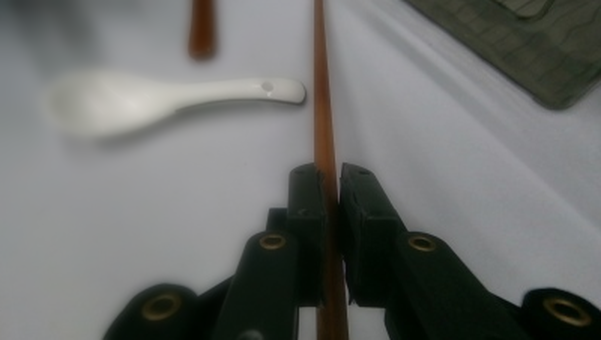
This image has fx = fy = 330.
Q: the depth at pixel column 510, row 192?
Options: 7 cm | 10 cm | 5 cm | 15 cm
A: 15 cm
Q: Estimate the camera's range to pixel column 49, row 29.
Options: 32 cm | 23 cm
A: 23 cm
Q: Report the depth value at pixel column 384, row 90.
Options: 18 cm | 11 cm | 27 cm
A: 18 cm
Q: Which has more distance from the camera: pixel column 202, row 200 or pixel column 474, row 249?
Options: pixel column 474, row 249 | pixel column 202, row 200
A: pixel column 202, row 200
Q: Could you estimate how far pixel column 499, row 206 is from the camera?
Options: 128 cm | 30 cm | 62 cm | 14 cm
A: 14 cm
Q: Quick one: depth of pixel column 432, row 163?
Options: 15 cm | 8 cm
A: 15 cm
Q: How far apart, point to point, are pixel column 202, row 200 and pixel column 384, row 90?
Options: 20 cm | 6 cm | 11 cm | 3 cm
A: 11 cm
